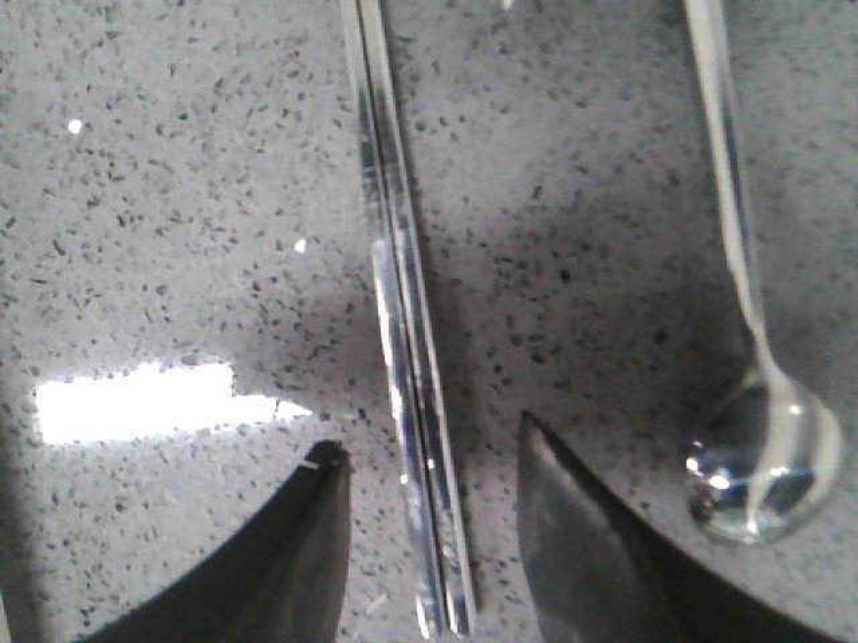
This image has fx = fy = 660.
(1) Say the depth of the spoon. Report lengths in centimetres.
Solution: 16.1
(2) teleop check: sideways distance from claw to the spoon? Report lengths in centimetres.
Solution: 7.9 right
